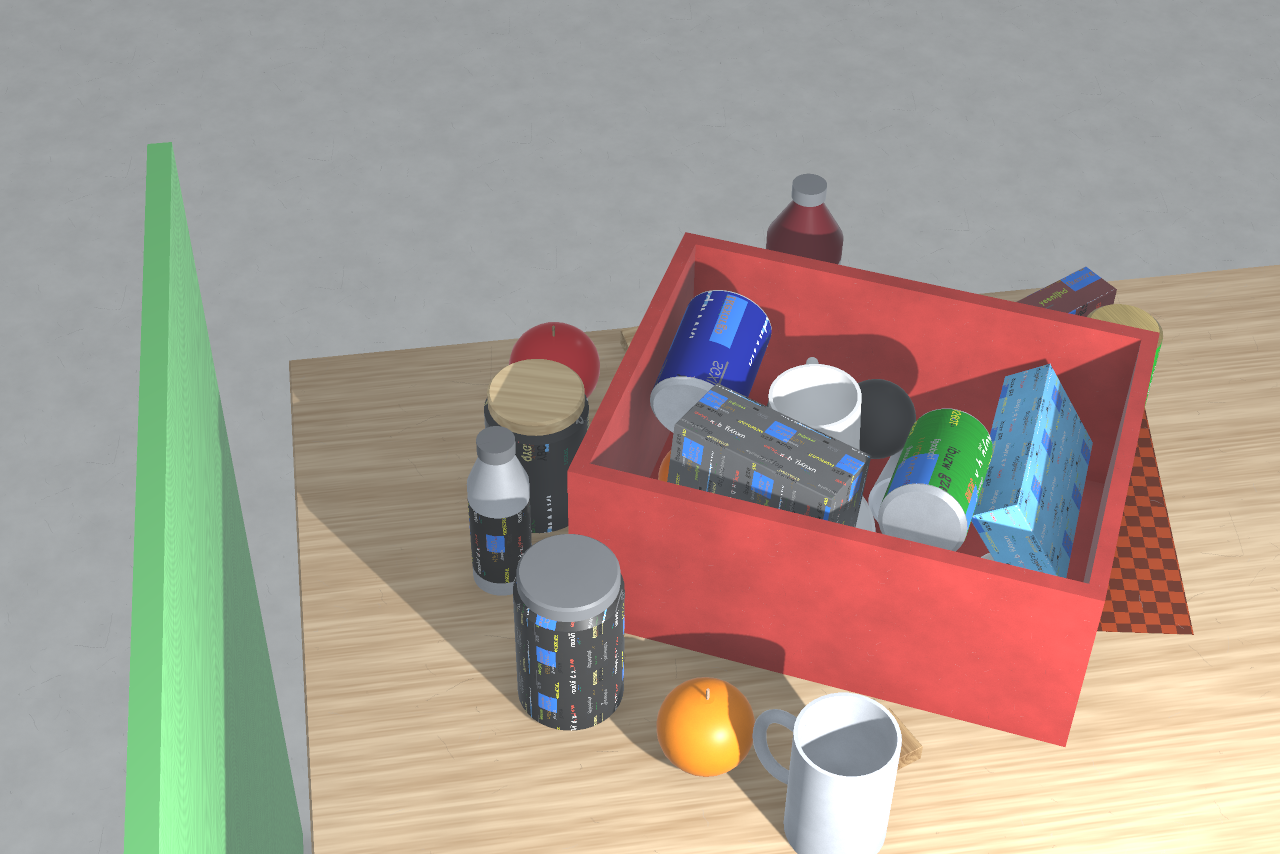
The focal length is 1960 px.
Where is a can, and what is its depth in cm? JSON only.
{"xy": [711, 353], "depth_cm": 156.4}
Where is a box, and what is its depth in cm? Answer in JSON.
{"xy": [1033, 474], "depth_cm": 151.8}
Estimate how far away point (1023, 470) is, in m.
1.507
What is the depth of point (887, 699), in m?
1.525
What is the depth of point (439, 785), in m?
1.465
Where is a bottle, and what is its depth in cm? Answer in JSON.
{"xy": [498, 511], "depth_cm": 152.9}
